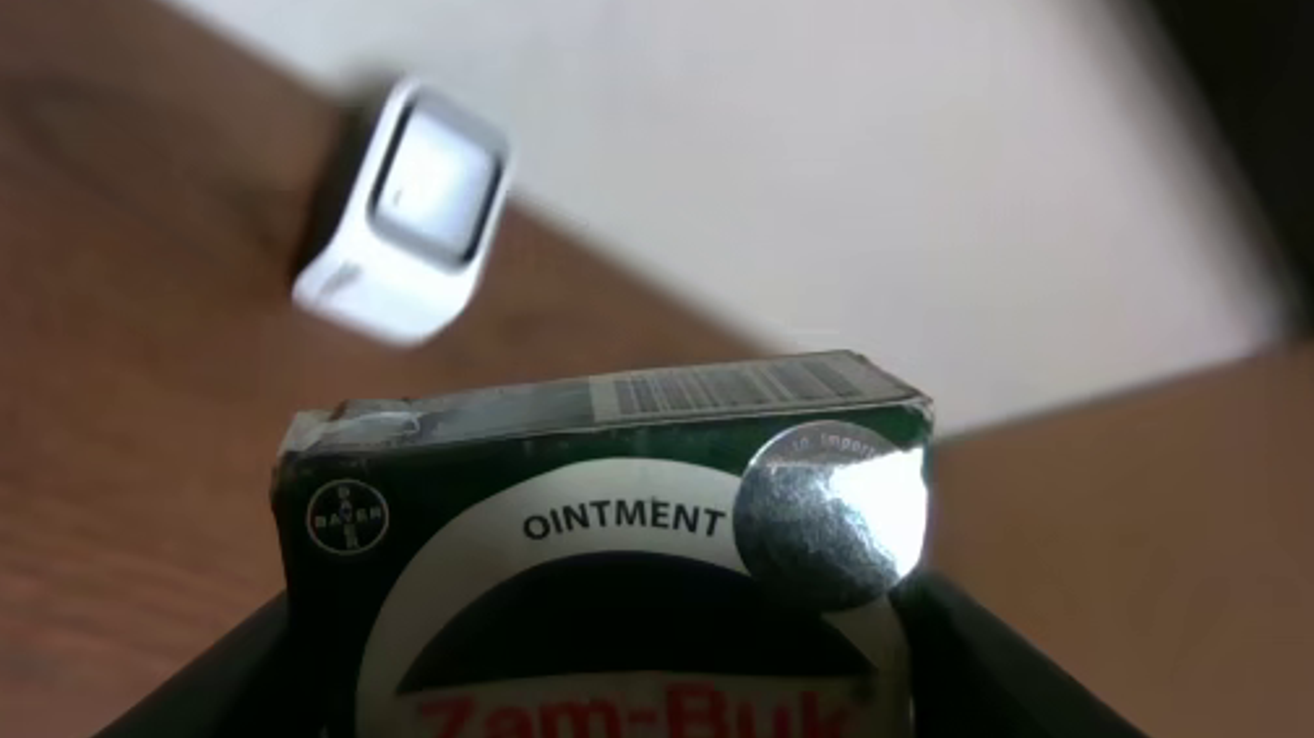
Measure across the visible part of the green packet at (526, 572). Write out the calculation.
Actual size ≈ 5.5 cm
Edges: (288, 572), (908, 572)
Apparent size = 908 − 288 = 620 px
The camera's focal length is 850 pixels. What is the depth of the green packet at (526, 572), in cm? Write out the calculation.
Distance from the camera = focal length × actual size ÷ apparent size = 850 × 5.5 ÷ 620 = 7.5 cm
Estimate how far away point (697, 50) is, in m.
0.494
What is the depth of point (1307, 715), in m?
0.639
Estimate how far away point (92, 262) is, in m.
0.392
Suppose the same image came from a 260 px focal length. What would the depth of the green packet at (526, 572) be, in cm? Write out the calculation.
Distance from the camera = focal length × actual size ÷ apparent size = 260 × 5.5 ÷ 620 = 2.3 cm
